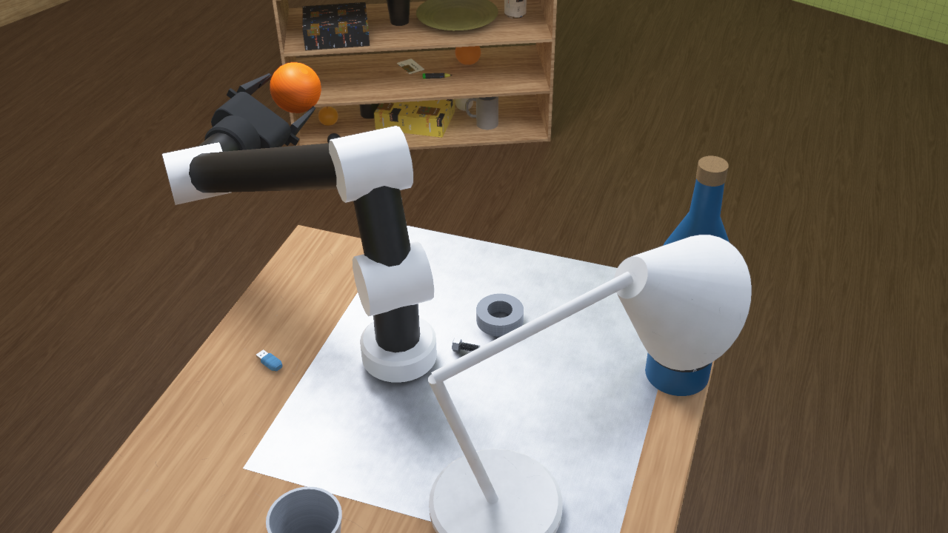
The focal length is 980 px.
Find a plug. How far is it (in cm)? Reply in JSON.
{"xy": [269, 360], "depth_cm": 118.7}
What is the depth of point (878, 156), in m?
2.984
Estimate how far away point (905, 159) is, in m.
2.970
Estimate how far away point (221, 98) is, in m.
3.301
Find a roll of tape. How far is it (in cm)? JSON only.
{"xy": [496, 306], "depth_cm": 125.7}
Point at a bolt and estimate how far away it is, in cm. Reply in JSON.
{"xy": [463, 346], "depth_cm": 120.1}
